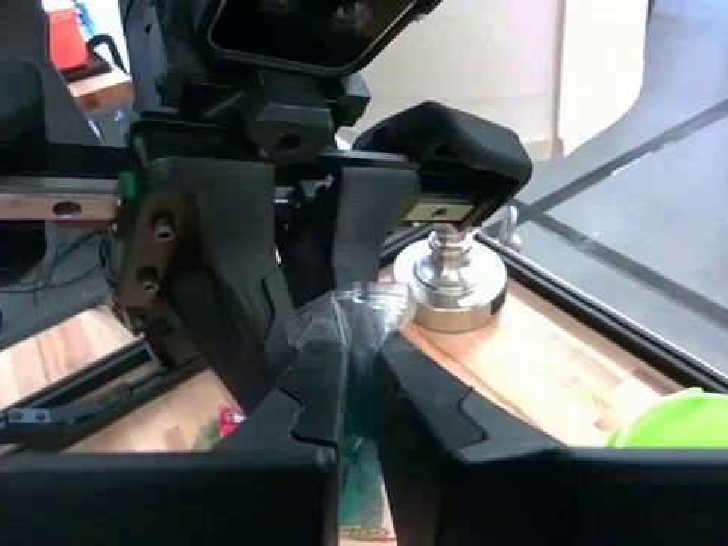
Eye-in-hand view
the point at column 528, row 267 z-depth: 60.0 cm
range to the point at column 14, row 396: 50.6 cm
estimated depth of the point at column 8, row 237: 12.1 cm
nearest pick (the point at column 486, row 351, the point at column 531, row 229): the point at column 486, row 351
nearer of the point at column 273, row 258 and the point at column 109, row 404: the point at column 273, row 258
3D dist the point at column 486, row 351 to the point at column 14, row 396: 51.3 cm
